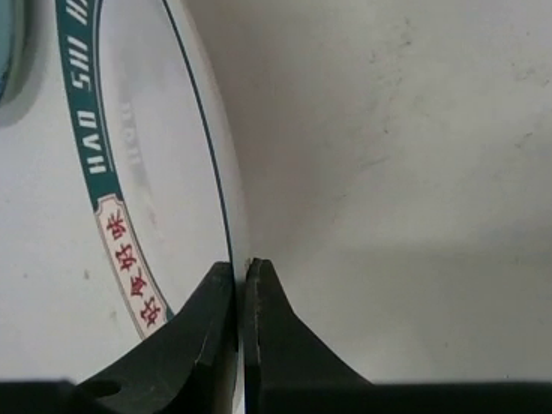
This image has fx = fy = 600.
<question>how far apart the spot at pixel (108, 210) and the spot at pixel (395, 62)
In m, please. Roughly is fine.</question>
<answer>around 0.14 m</answer>
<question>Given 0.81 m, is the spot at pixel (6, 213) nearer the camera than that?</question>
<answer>yes</answer>
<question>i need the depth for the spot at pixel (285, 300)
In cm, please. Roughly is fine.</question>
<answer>around 11 cm</answer>
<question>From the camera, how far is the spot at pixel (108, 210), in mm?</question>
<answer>around 261 mm</answer>
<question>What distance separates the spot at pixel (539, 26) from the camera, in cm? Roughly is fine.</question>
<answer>around 15 cm</answer>
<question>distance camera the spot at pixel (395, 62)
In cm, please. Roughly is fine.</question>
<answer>around 18 cm</answer>
